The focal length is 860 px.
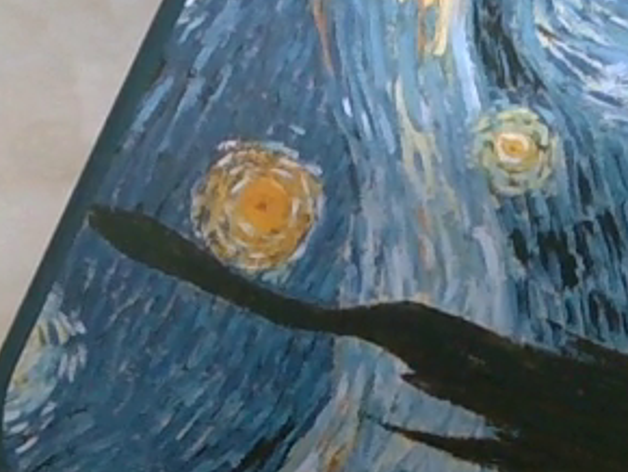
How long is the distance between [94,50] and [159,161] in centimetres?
8.4

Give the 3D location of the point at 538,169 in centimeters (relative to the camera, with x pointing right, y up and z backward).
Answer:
(2.4, 0.7, -8.7)

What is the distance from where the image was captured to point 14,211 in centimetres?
16.3

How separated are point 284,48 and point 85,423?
0.140 feet

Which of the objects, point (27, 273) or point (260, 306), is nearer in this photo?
point (260, 306)

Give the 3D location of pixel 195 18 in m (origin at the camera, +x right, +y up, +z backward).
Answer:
(-0.012, 0.023, -0.092)

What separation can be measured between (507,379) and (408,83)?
0.032 m

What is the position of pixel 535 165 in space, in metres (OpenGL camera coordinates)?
(0.023, 0.007, -0.087)

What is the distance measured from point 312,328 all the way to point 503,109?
0.030 meters

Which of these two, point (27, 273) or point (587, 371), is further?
point (27, 273)

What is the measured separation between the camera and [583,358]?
0.280ft

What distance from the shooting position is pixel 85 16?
167mm

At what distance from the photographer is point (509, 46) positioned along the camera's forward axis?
0.089 metres

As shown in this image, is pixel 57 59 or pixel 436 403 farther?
pixel 57 59

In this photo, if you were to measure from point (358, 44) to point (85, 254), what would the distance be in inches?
1.37

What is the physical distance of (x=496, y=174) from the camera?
8.7 centimetres

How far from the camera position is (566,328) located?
0.086 m

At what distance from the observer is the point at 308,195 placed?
88 millimetres

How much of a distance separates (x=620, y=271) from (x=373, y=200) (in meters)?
0.027

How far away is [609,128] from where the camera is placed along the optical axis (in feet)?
0.288

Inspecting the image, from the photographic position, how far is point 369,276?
0.086 m
